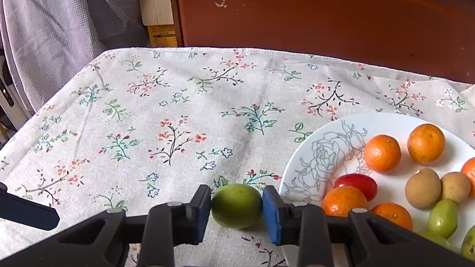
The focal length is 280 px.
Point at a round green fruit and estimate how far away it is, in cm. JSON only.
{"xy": [237, 206], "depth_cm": 14.3}
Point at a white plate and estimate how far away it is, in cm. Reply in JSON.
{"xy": [316, 152], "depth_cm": 20.0}
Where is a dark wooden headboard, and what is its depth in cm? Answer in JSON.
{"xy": [331, 1], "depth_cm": 26.1}
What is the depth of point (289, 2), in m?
0.278
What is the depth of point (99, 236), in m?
0.070
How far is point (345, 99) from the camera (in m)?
0.255
